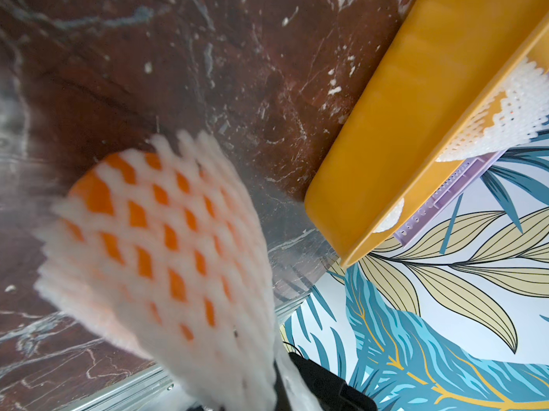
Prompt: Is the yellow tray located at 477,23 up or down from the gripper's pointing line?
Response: Go up.

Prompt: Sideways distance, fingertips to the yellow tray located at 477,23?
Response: Maybe 4.2 inches to the right.

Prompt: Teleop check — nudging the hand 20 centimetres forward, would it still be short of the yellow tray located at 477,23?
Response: no

